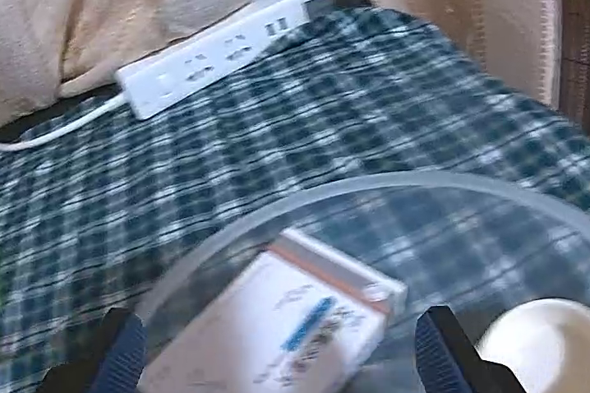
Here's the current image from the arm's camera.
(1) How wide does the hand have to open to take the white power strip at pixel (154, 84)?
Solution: Approximately 45 mm.
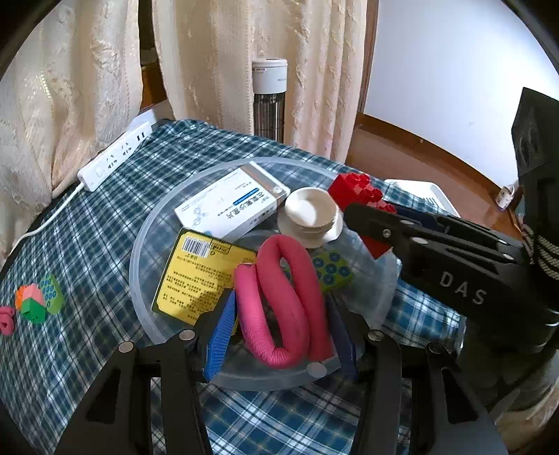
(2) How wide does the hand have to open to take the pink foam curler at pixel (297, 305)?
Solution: Approximately 44 mm.
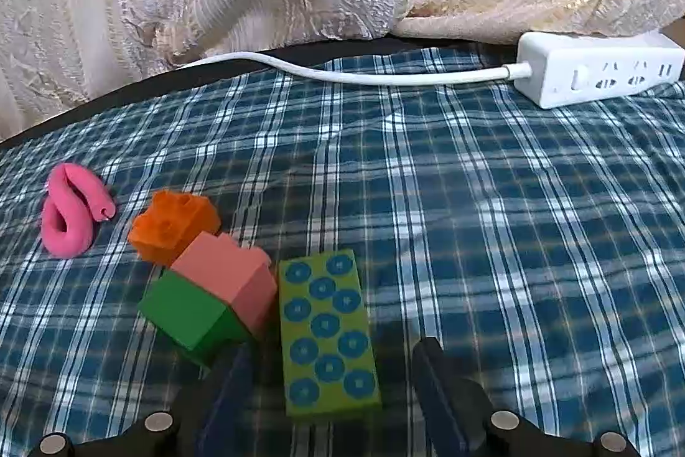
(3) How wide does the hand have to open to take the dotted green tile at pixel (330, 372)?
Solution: Approximately 28 mm.
